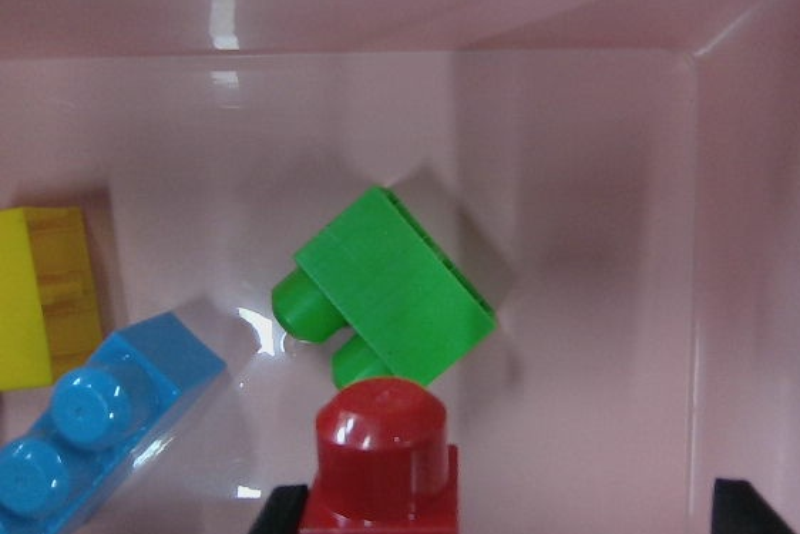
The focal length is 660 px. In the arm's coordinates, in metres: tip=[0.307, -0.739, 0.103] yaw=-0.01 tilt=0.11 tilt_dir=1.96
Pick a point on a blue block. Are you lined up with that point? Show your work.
Blue block: at (116, 402)
Going straight down, the gripper lands at: (500, 404)
Gap right in the picture ≈ -0.120 m
Gap up in the picture ≈ 0.016 m
Picture right, in the arm's axes = (cos(yaw), sin(yaw)) = (cos(-0.01), sin(-0.01)) = (1.000, -0.010)
Picture up, in the arm's axes = (-sin(yaw), cos(yaw)) = (0.010, 1.000)
Move = gap right * picture right + gap up * picture up = -0.120 * (1.000, -0.010) + 0.016 * (0.010, 1.000) = (-0.120, 0.017) m
New position = tip + move = (0.307, -0.739) + (-0.120, 0.017) = (0.187, -0.722) m
Length of the move = sqrt((-0.120)^2 + 0.017^2) = 0.121 m
Lined up (within 0.02 m)? 0.121 >= 0.02, so no
